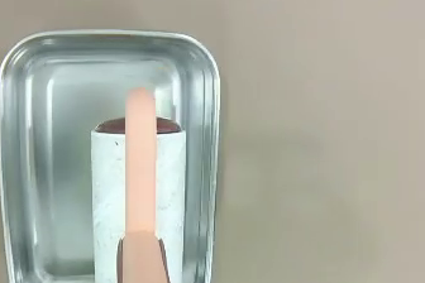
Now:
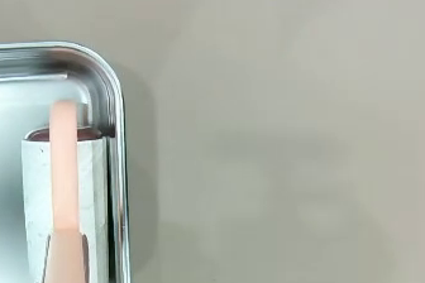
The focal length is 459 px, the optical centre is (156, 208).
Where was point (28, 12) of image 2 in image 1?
[128, 6]
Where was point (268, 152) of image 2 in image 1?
[314, 134]
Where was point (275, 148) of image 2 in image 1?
[319, 131]
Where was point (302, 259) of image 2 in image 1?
[336, 226]
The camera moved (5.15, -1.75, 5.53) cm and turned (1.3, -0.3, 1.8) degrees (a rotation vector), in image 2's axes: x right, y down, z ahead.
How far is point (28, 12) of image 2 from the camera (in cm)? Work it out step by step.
In image 1: (128, 6)
Lens distortion: too large to triangulate
Depth by eye ≈ 23.7 cm
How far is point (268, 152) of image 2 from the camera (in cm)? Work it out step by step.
In image 1: (314, 134)
Lens distortion: too large to triangulate
Depth by eye ≈ 28.5 cm
